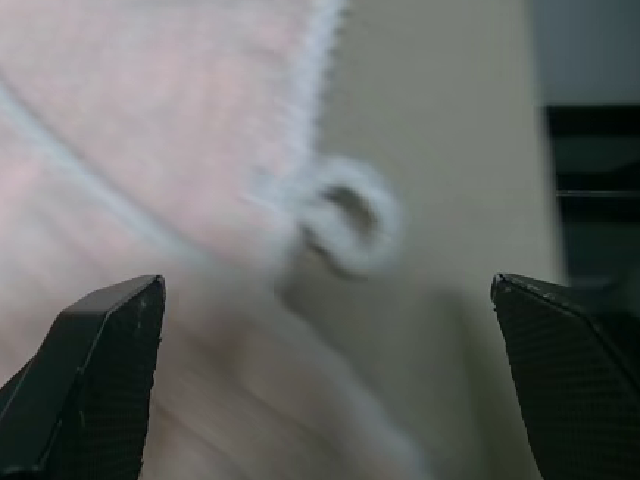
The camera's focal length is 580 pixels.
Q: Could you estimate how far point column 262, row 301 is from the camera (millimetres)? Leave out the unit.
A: 119
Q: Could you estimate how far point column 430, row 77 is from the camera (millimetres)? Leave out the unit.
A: 157
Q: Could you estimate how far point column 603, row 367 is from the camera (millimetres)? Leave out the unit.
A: 71
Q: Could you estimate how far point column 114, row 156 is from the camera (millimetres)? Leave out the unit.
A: 149
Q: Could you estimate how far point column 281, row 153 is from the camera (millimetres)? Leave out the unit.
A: 140
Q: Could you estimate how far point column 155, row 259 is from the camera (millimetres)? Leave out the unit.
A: 123
